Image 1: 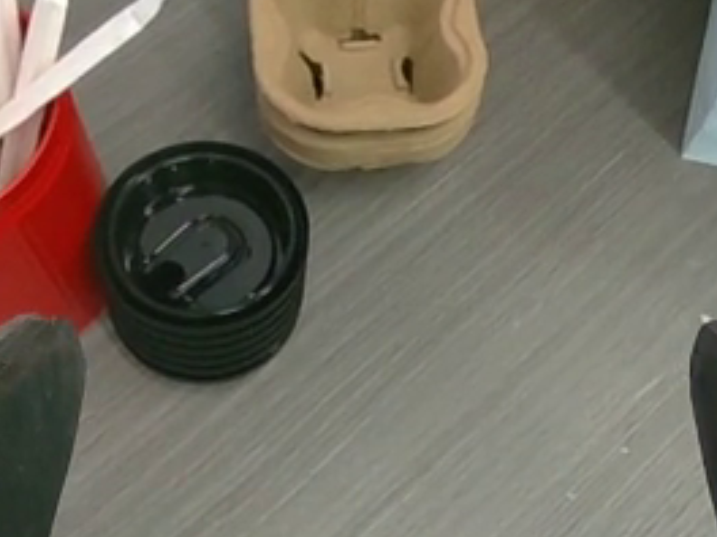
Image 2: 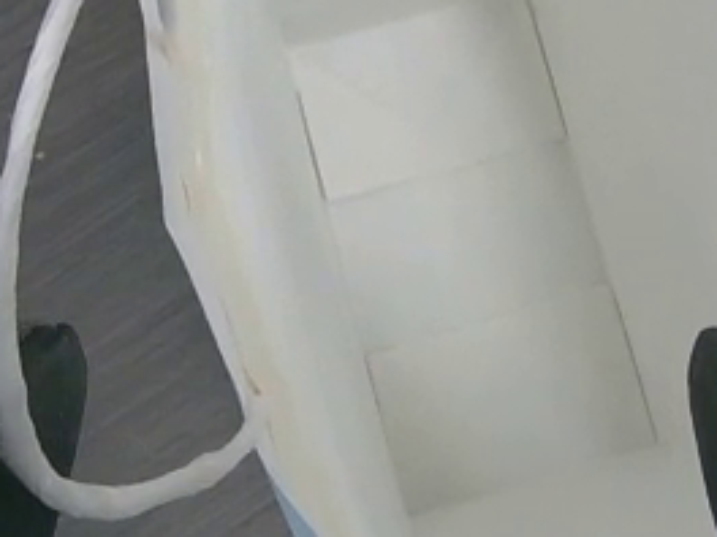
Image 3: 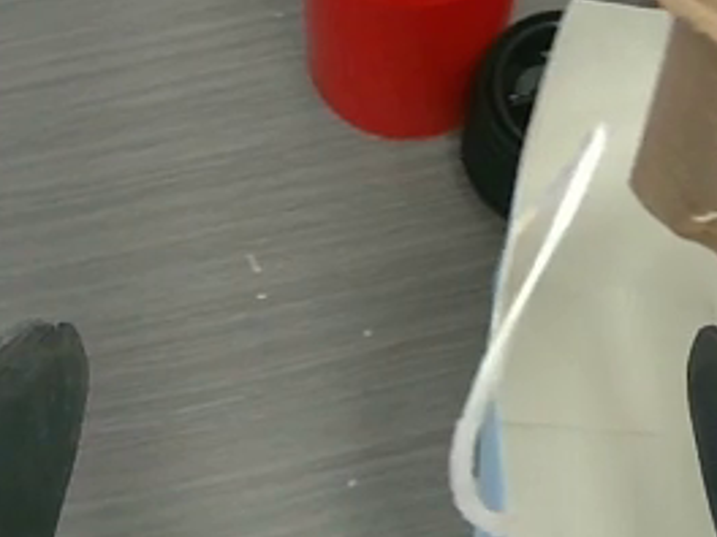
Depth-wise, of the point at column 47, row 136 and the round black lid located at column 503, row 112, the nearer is the round black lid located at column 503, row 112.
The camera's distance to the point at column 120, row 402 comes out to 52.1 cm.
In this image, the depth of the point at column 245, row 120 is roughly 56.6 cm.
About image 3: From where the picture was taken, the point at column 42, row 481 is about 13.4 cm away.
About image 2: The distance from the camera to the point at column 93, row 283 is 46.4 cm.
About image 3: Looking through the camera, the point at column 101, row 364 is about 52.7 cm away.
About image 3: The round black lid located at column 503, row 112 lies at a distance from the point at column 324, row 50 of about 9.6 cm.
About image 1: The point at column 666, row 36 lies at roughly 58.6 cm from the camera.
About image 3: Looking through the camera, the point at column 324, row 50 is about 51.5 cm away.
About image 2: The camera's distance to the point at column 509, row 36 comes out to 46.5 cm.
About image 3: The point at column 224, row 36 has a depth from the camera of 58.2 cm.
